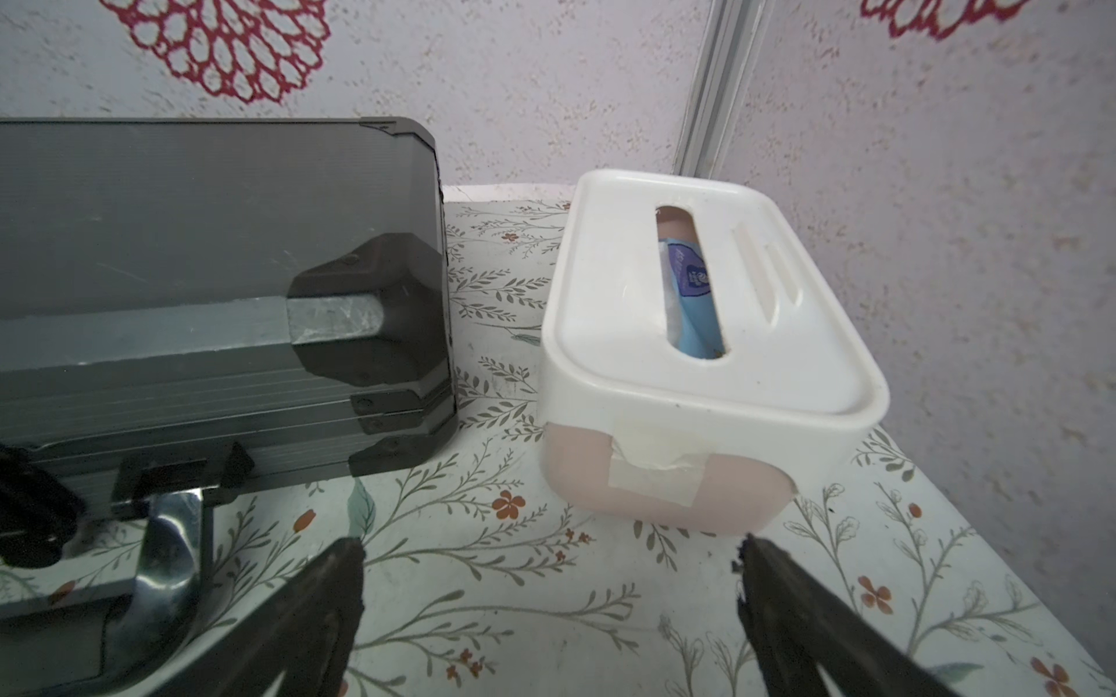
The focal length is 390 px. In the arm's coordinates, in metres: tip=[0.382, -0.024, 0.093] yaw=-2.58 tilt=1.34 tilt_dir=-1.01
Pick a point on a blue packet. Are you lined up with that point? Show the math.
Blue packet: at (676, 250)
Going straight down, the gripper lands at: (547, 662)
Gap right in the image ≈ 0.066 m
Gap up in the image ≈ 0.156 m
Image right, in the arm's axes = (cos(yaw), sin(yaw)) = (cos(-2.58), sin(-2.58)) = (-0.846, -0.533)
Image up, in the arm's axes = (-sin(yaw), cos(yaw)) = (0.533, -0.846)
Move = gap right × image right + gap up × image up = 0.066 × (-0.846, -0.533) + 0.156 × (0.533, -0.846) = (0.027, -0.167) m
Goal = tip + move = (0.382, -0.024) + (0.027, -0.167) = (0.409, -0.191) m
Length of the move = √(0.027² + (-0.167)²) = 0.169 m
Lined up (within 0.02 m)? 0.169 ≥ 0.02, so no
